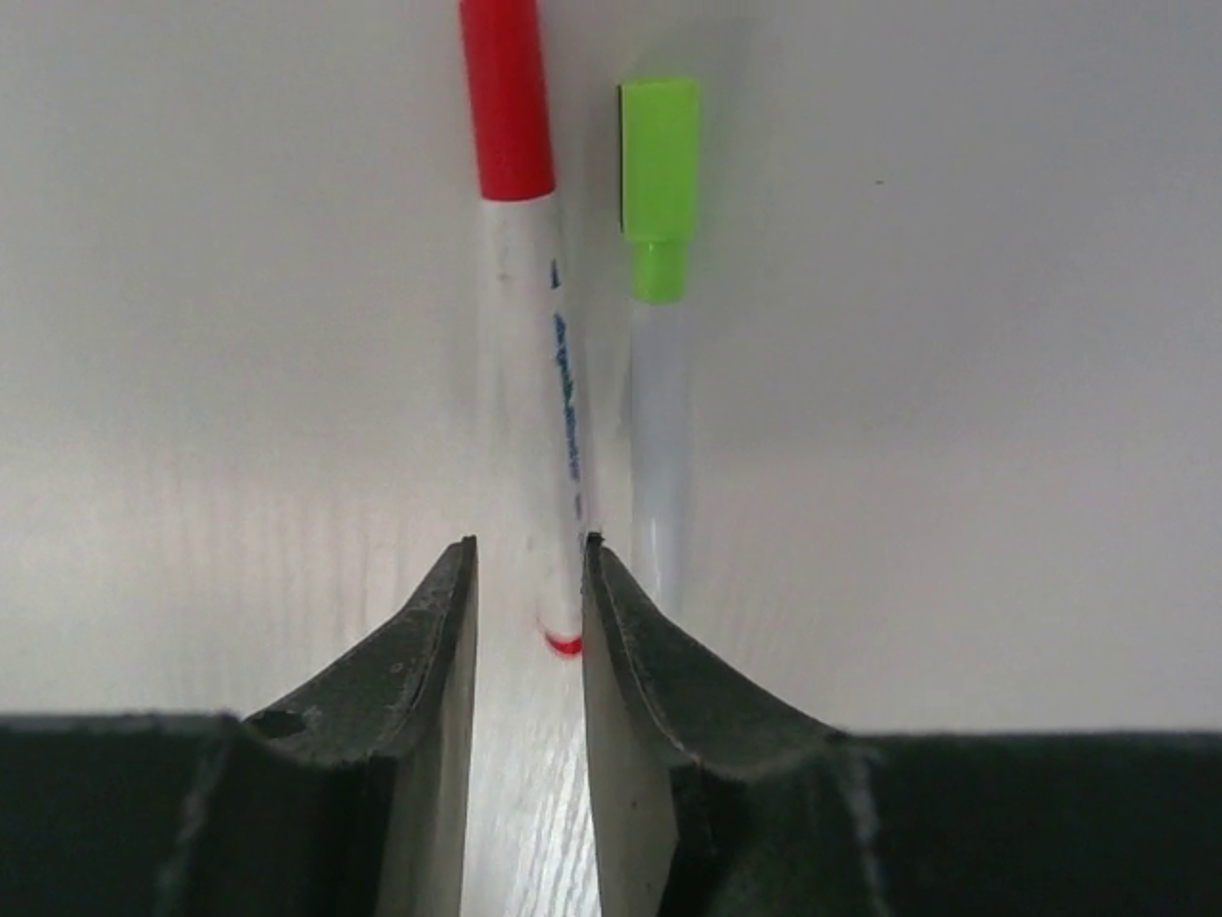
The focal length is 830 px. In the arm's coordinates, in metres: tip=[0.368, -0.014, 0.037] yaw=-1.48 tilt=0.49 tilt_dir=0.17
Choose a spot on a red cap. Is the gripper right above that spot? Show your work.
Red cap: pixel (513, 129)
Going straight down, the gripper lands at: (536, 501)
Gap right in the picture ≈ -0.004 m
Gap up in the picture ≈ 0.072 m
Picture right, in the arm's axes = (cos(yaw), sin(yaw)) = (cos(-1.48), sin(-1.48)) = (0.091, -0.996)
Picture up, in the arm's axes = (-sin(yaw), cos(yaw)) = (0.996, 0.091)
Move = gap right × picture right + gap up × picture up = -0.004 × (0.091, -0.996) + 0.072 × (0.996, 0.091) = (0.071, 0.011) m
Goal = tip + move = (0.368, -0.014) + (0.071, 0.011) = (0.439, -0.003) m
Distance to move = √(0.071² + 0.011²) = 0.072 m
Lined up (within 0.02 m)? 0.072 ≥ 0.02, so no
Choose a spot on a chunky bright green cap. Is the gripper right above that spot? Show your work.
Chunky bright green cap: pixel (656, 100)
Going straight down, the gripper lands at: (536, 501)
Gap right in the picture ≈ 0.019 m
Gap up in the picture ≈ 0.076 m
Picture right, in the arm's axes = (cos(yaw), sin(yaw)) = (cos(-1.48), sin(-1.48)) = (0.091, -0.996)
Picture up, in the arm's axes = (-sin(yaw), cos(yaw)) = (0.996, 0.091)
Move = gap right × picture right + gap up × picture up = 0.019 × (0.091, -0.996) + 0.076 × (0.996, 0.091) = (0.077, -0.012) m
Goal = tip + move = (0.368, -0.014) + (0.077, -0.012) = (0.445, -0.026) m
Distance to move = √(0.077² + (-0.012)²) = 0.078 m
Lined up (within 0.02 m)? 0.078 ≥ 0.02, so no
